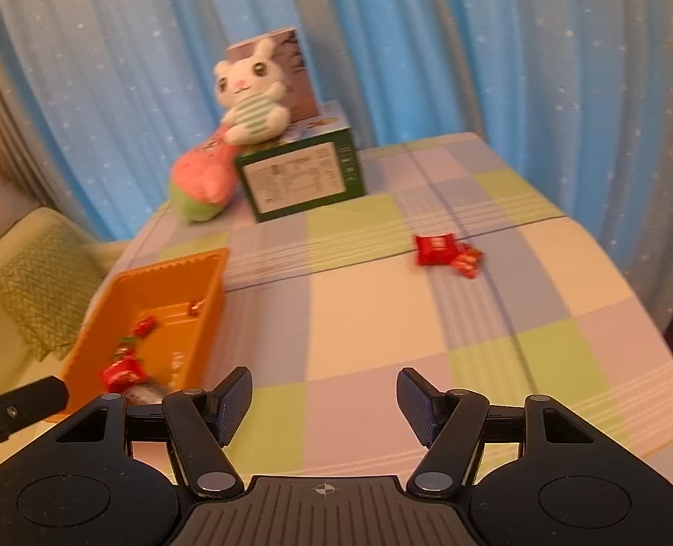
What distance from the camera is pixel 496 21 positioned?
2.097ft

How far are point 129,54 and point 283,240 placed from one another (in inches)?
32.31

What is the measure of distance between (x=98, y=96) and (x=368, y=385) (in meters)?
1.259

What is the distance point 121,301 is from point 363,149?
2.076ft

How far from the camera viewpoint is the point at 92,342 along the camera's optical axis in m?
0.428

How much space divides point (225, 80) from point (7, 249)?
1159mm

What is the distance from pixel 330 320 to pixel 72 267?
1201 millimetres

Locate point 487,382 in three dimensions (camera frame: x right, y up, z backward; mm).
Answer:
(144, -102, -322)

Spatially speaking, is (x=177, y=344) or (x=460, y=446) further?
(x=177, y=344)

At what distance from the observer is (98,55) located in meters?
0.854

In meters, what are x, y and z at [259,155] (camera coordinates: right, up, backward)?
(-0.126, 0.198, -0.589)

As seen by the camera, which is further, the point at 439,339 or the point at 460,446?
the point at 439,339

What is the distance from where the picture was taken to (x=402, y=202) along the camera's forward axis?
0.600m

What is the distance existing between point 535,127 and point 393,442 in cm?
84.2

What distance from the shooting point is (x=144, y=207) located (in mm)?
1297

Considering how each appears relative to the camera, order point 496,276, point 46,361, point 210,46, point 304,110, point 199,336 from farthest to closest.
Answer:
1. point 46,361
2. point 210,46
3. point 304,110
4. point 496,276
5. point 199,336

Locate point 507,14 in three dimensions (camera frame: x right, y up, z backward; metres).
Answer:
(0.392, 0.592, -0.625)

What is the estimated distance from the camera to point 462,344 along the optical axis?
364mm

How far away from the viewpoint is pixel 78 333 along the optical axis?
3.634 feet

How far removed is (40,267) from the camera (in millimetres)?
1015

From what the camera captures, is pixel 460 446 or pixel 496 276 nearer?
pixel 460 446

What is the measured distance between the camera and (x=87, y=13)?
0.750m

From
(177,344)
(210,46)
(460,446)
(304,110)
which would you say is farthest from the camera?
(210,46)
